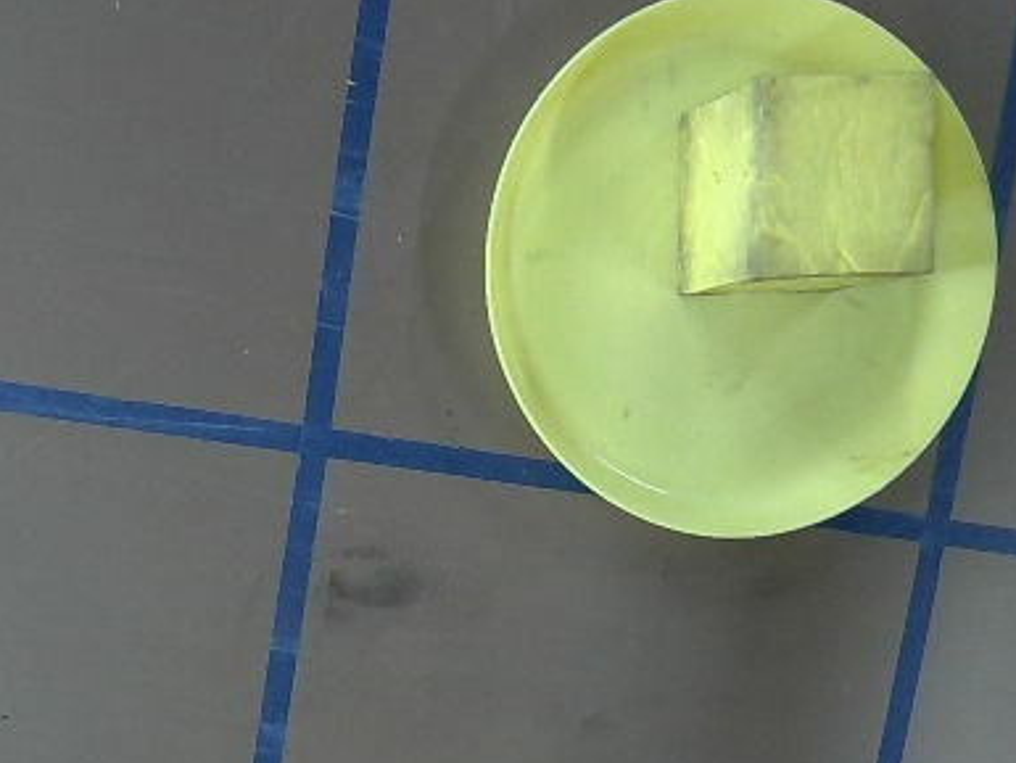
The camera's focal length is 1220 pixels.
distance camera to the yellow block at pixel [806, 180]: 14.6 inches.
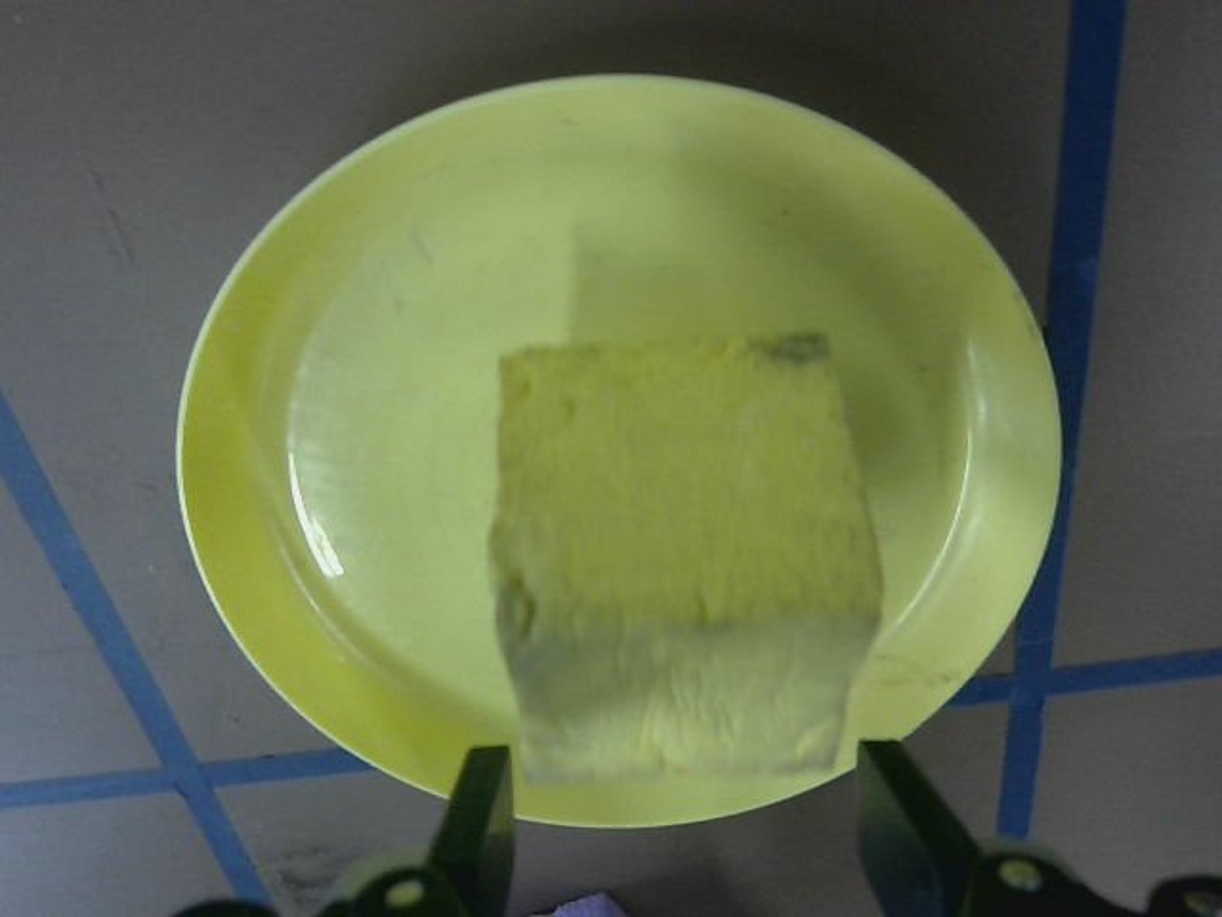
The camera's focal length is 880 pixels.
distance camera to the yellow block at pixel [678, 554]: 5.4 inches.
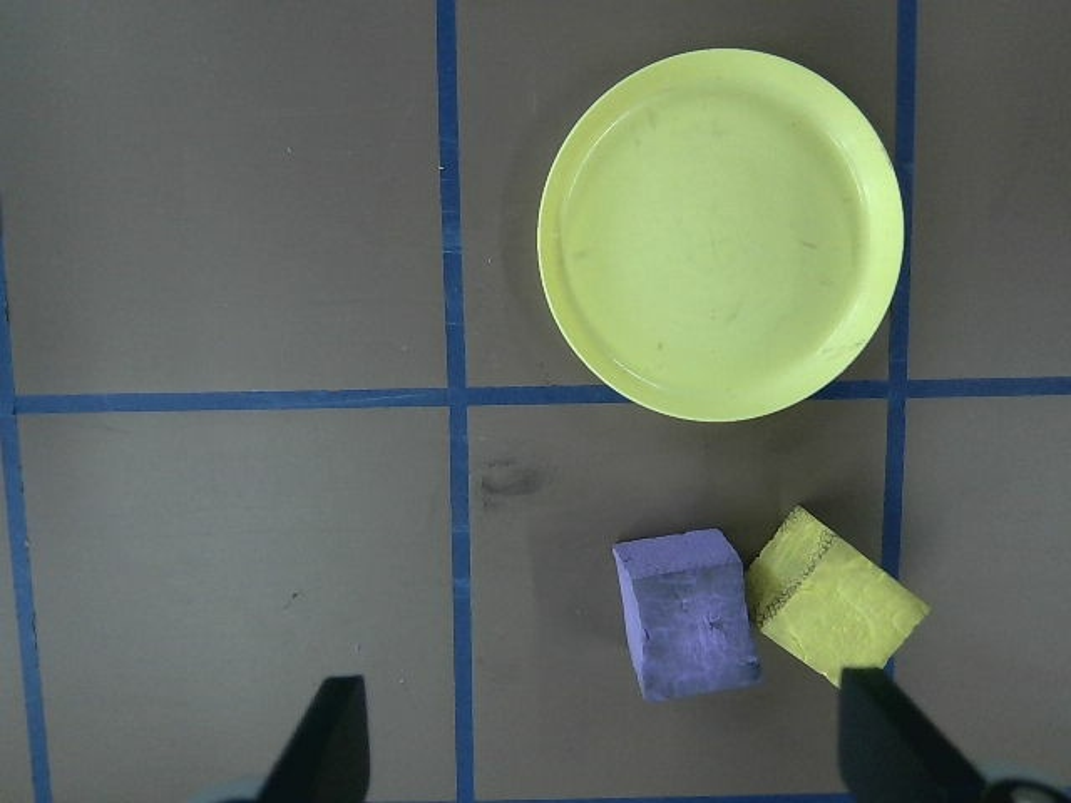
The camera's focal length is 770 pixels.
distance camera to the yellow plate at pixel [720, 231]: 15.9 inches.
